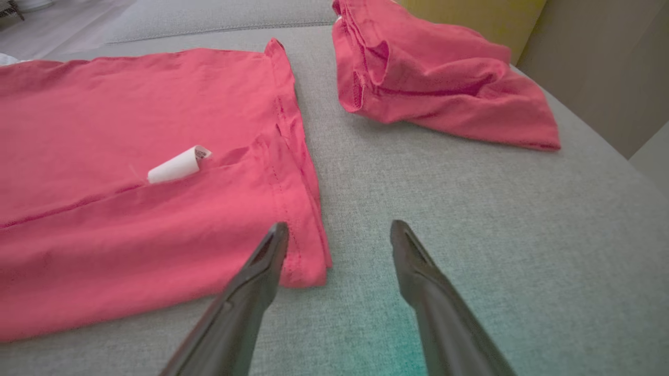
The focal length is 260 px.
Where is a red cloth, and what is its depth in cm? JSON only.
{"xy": [426, 74], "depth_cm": 15.8}
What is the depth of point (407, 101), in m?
0.172
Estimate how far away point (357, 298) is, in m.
0.120
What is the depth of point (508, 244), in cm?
13.7
